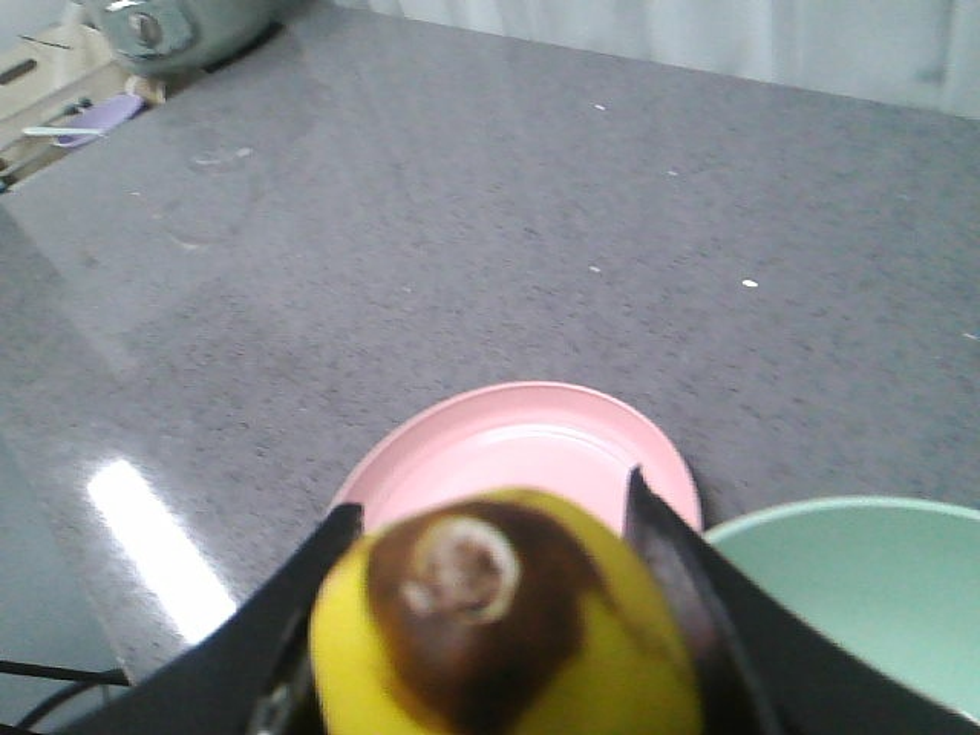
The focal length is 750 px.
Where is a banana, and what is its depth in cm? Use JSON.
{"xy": [495, 613], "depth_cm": 7.2}
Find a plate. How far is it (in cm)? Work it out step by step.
Location: (567, 440)
Edges: (370, 454), (682, 458)
Apparent size = √((682 - 370)² + (458 - 454)²) = 312 px
Physical size ≈ 17.6 cm
Depth = focal length · physical size / apparent size = 750 · 17.6 / 312 = 42.3 cm
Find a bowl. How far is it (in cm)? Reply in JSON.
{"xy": [879, 573], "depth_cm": 27.7}
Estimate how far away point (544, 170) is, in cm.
64.8
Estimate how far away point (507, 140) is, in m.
0.700
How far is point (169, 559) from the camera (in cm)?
46.2
